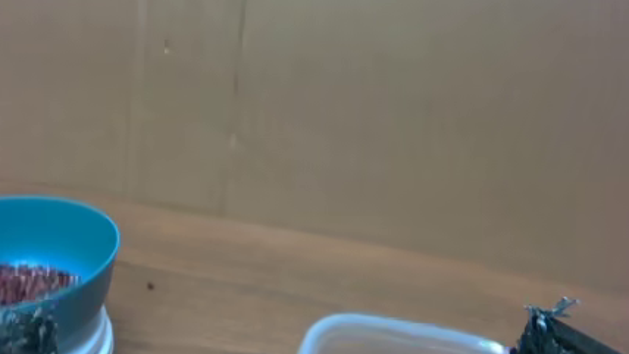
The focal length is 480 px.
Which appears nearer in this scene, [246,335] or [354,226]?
[246,335]

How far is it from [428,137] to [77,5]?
0.485 meters

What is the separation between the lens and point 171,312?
1.469 ft

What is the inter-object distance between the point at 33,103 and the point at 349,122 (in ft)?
1.458

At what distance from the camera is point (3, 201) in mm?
390

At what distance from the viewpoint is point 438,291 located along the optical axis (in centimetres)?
55.2

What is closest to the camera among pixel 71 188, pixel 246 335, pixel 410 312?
pixel 246 335

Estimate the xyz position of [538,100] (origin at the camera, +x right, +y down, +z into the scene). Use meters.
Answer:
(0.262, -0.090, 0.569)

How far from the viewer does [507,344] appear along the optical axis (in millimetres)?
477

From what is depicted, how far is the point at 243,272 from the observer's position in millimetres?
534

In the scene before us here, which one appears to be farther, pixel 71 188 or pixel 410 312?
pixel 71 188

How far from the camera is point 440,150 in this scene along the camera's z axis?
60.0cm

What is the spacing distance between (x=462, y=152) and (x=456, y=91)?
0.075 m

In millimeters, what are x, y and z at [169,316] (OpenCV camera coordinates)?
(-136, 130, 443)

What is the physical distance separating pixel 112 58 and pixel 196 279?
1.058 feet

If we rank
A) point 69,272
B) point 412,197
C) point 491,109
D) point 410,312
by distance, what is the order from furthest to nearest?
1. point 412,197
2. point 491,109
3. point 410,312
4. point 69,272

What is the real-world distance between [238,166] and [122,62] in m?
0.207

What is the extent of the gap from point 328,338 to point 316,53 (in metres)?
0.359

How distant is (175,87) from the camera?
0.618m

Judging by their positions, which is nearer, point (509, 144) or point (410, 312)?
point (410, 312)

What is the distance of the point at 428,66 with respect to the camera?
0.573m

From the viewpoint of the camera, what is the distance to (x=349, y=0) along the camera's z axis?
1.846ft

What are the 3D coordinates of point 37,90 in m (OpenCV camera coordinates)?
(-0.388, -0.121, 0.641)
